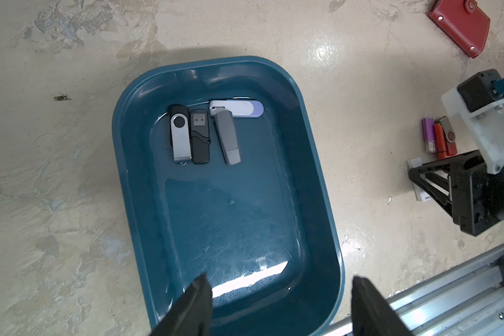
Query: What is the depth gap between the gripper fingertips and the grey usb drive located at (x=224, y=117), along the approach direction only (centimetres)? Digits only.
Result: 18.9
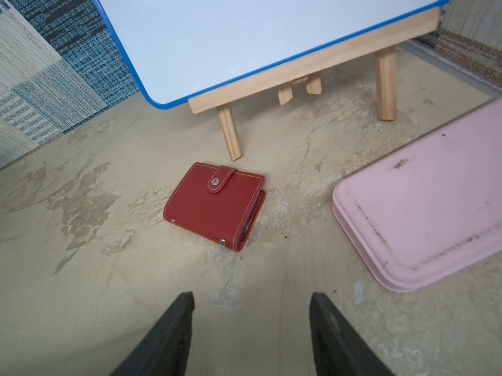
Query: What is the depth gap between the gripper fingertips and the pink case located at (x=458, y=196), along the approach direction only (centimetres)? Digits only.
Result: 7.2
